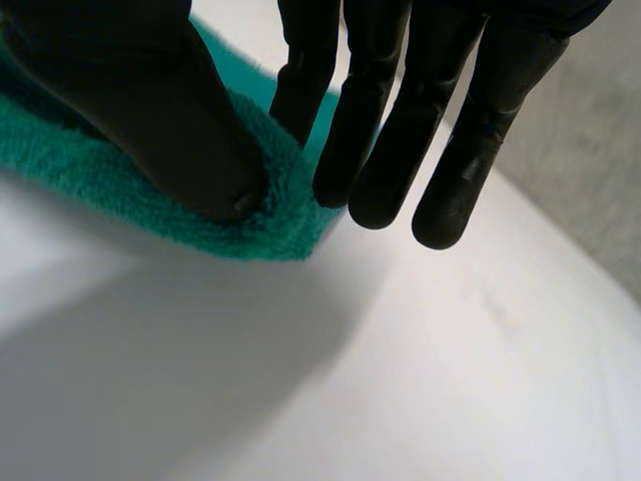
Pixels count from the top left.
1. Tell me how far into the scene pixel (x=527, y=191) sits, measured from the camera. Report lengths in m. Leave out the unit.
0.560
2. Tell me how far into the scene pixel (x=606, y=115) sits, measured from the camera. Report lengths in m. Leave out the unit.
0.528
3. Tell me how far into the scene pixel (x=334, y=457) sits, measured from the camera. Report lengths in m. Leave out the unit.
0.135
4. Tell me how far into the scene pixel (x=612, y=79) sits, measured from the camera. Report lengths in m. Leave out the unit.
0.513
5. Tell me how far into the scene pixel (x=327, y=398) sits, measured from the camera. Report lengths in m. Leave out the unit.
0.149
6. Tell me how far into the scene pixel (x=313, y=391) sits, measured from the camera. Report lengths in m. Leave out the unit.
0.148
